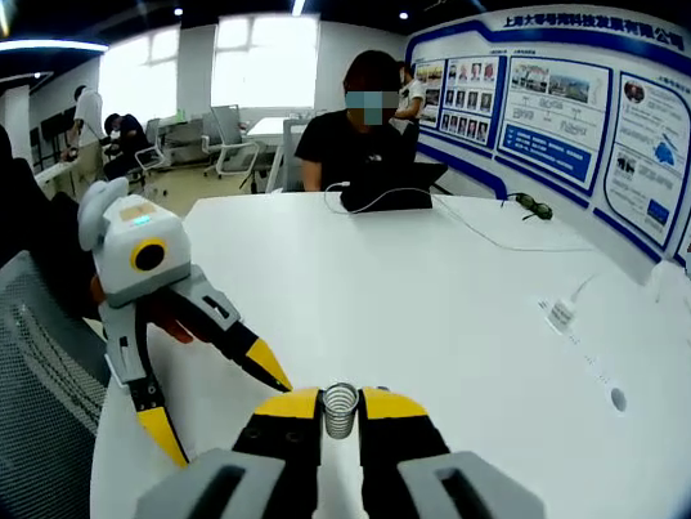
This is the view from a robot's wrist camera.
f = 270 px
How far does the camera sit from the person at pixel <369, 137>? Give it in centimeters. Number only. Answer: 88.1
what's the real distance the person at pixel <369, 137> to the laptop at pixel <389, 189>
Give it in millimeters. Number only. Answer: 401
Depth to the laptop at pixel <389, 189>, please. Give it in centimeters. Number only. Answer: 58.7
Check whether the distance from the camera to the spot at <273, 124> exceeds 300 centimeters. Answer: Nope
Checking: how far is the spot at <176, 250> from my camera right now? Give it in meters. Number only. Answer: 0.165
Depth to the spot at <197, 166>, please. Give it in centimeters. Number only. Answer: 373.7
